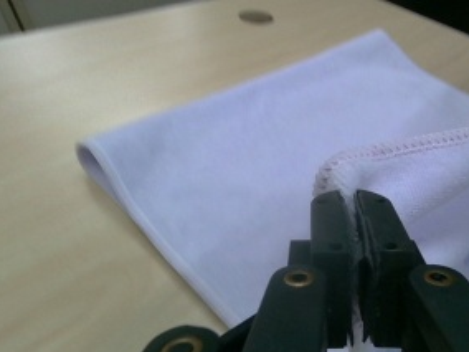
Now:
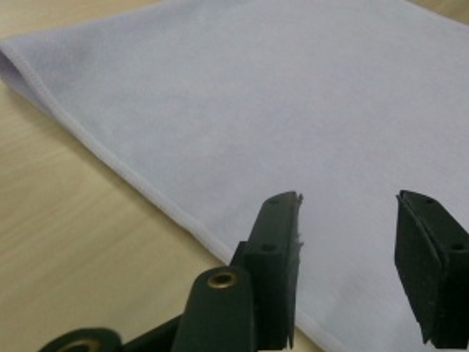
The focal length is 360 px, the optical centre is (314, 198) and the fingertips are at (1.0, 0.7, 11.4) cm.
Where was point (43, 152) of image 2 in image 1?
[117, 246]
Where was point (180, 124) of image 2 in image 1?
[242, 223]
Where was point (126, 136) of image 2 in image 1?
[191, 235]
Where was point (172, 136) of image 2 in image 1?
[234, 236]
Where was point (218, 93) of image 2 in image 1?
[277, 189]
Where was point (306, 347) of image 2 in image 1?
out of view
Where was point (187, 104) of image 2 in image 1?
[248, 201]
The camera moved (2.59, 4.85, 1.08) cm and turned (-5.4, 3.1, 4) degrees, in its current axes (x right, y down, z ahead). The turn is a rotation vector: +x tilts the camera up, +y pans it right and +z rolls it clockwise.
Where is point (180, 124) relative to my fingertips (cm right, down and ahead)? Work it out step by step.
Same point in image 1: (242, 223)
Lens distortion: small
Corrected for the turn = (242, 223) rotated by (5.4, -3.1, -4) degrees = (222, 195)
Parallax in y = 195 - 124 = 71 px
Pixels from centre = 195 - 198 = -3 px
Depth = (focal length * move down - pixels from centre * move ahead) / parallax = (360 * 4.85 - (-3) * 1.08) / 71 = (1746 - (-3.24)) / 71 = 1749.24 / 71 = 24.6 cm
Right of the camera = (x - centre x) * depth / focal length = (180 - 314) * 24.6 / 360 = -9.2 cm
Down from the camera = (y - centre y) * depth / focal length = (124 - 198) * 24.6 / 360 = -5.1 cm
From the fingertips = (right, down, depth) - fingertips = (-9.2, -5.1, 24.6) - (1.0, 0.7, 11.4) = (-10.2, -5.8, 13.2) cm
Between the fingers? no
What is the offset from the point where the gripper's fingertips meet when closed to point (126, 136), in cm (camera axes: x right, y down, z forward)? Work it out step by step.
Same point in image 1: (191, 235)
Lens distortion: small
Corrected for the turn = (191, 235) rotated by (5.4, -3.1, -4) degrees = (171, 211)
Parallax in y = 211 - 136 = 75 px
Pixels from centre = 211 - 198 = 13 px
Depth = (focal length * move down - pixels from centre * move ahead) / parallax = (360 * 4.85 - 13 * 1.08) / 75 = (1746 - 14.04) / 75 = 1731.96 / 75 = 23.1 cm
Right of the camera = (x - centre x) * depth / focal length = (126 - 314) * 23.1 / 360 = -12.1 cm
Down from the camera = (y - centre y) * depth / focal length = (136 - 198) * 23.1 / 360 = -4.0 cm
From the fingertips = (right, down, depth) - fingertips = (-12.1, -4.0, 23.1) - (1.0, 0.7, 11.4) = (-13.1, -4.7, 11.7) cm
Between the fingers? no
